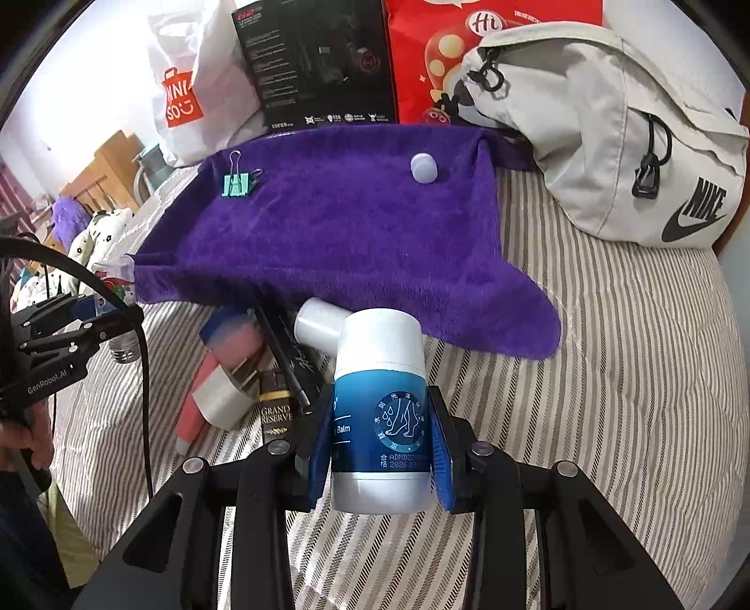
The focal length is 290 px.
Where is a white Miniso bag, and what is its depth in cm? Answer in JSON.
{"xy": [196, 117], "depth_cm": 28.2}
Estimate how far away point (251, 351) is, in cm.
17.0
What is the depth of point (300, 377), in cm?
15.1
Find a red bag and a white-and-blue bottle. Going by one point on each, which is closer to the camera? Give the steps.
Red bag: pixel (420, 83), depth ~ 24.0 cm
White-and-blue bottle: pixel (381, 456), depth ~ 8.1 cm
Depths: 8.1 < 24.0
Answer: white-and-blue bottle
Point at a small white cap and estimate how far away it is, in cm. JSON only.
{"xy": [423, 163], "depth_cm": 22.6}
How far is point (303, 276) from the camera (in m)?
0.161
